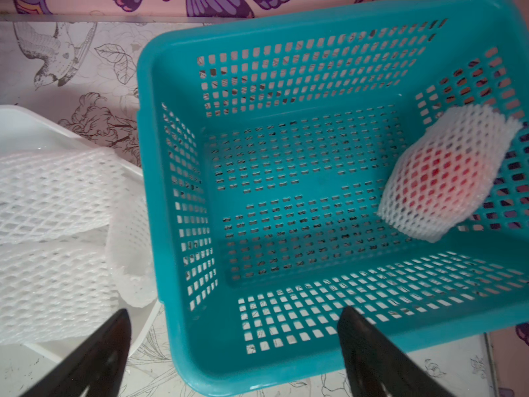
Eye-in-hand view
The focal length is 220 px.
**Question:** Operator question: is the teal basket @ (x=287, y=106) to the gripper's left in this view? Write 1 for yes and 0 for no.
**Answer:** 0

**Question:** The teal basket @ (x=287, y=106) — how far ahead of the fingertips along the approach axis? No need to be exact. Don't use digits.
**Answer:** Twenty-four centimetres.

